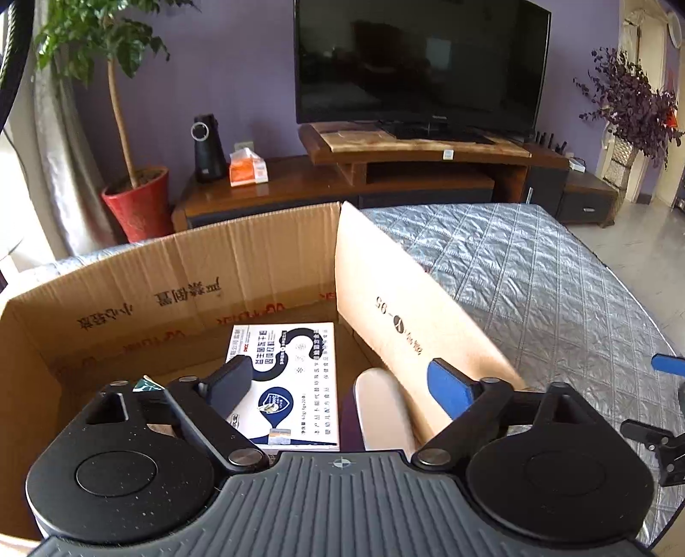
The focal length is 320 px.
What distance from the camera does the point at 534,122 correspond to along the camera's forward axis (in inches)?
42.06

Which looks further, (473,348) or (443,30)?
(443,30)

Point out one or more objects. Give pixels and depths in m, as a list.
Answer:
- tissue pack [248,167]: 0.950 m
- red-potted plant [137,205]: 0.807 m
- TV [419,64]: 0.863 m
- black speaker [207,148]: 0.941 m
- open cardboard box [128,308]: 0.244 m
- white printed packet [291,377]: 0.245 m

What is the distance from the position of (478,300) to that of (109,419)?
16.07 inches

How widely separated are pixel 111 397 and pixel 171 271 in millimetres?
191

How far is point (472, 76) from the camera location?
0.912 meters

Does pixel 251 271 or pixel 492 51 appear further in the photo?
pixel 492 51

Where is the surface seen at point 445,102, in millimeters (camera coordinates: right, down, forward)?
(376, -679, 976)

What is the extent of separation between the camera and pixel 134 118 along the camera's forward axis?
0.934 meters

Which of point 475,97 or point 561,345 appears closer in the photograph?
point 561,345

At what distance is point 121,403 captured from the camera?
78 millimetres

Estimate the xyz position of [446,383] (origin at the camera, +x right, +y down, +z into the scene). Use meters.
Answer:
(0.041, 0.037, 0.118)

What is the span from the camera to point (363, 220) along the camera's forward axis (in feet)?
0.799

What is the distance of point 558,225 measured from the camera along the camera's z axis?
566mm

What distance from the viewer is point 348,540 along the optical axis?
0.039 metres

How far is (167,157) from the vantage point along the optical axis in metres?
1.092

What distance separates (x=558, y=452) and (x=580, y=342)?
1.268ft

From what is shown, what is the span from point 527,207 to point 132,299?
2.411 ft
